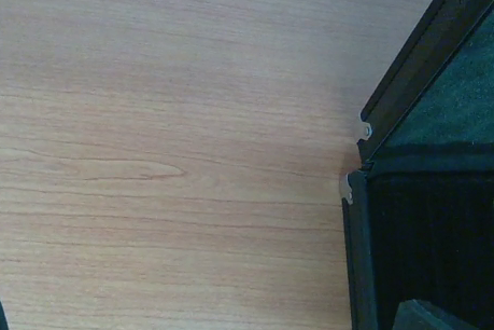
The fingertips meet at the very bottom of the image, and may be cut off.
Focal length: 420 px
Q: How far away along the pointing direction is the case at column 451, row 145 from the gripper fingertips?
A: 180mm
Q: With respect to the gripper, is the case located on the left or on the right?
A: Right
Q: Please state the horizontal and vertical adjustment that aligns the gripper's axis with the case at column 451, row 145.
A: Right 161mm; down 24mm
